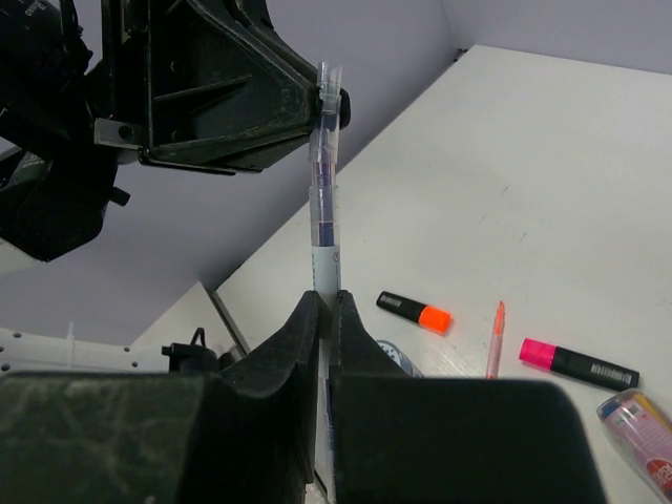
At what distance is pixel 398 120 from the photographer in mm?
791

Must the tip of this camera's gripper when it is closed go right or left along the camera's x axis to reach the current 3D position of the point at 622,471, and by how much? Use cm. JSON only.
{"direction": "right", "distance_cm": 24.8}

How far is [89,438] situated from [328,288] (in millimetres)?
111

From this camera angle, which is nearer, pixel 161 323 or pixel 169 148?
pixel 169 148

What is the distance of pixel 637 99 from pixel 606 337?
14.11 inches

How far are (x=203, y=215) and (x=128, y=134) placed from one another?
57.4 cm

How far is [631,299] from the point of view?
428 millimetres

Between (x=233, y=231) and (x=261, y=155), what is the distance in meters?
0.620

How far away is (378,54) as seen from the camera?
0.772 metres

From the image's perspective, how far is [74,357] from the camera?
41.4cm

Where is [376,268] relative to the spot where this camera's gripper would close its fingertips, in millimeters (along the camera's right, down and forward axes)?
(52, 10, 462)

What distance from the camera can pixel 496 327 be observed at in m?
0.477

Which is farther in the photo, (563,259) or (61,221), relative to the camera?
(563,259)

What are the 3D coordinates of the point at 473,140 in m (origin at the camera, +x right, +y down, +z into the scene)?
(0.208, -0.177, 0.667)

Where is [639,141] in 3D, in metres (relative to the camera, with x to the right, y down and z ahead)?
(0.381, -0.139, 0.527)

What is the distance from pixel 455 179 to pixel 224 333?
0.446 meters

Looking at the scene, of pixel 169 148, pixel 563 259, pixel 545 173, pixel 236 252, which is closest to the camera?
pixel 169 148

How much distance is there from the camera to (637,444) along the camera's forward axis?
0.331m

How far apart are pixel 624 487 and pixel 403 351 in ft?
0.812

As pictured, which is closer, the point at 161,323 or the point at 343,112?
the point at 343,112

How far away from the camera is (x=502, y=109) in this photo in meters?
0.674

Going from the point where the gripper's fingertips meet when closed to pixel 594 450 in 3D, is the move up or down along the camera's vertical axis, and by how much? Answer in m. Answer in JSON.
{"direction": "down", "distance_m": 0.166}

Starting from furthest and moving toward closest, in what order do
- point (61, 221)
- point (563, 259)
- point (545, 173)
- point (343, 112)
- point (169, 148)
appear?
1. point (545, 173)
2. point (563, 259)
3. point (61, 221)
4. point (169, 148)
5. point (343, 112)

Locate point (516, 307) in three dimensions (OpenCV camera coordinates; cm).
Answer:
(20.1, 6.8, 48.2)

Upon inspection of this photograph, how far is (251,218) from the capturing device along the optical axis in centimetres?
78.6

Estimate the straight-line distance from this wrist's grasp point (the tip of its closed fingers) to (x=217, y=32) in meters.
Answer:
0.115

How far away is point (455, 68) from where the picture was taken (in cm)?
79.8
